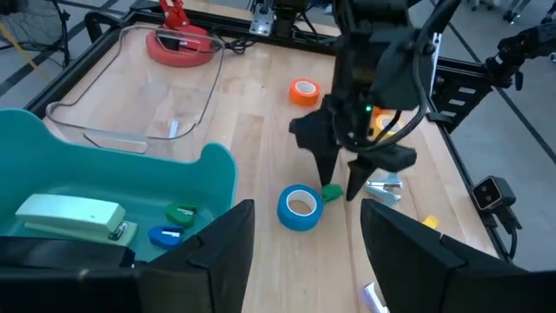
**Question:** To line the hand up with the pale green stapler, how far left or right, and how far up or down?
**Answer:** left 22.7 centimeters, down 10.2 centimeters

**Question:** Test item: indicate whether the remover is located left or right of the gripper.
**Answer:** right

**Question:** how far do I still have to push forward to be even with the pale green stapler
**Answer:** about 15.8 centimeters

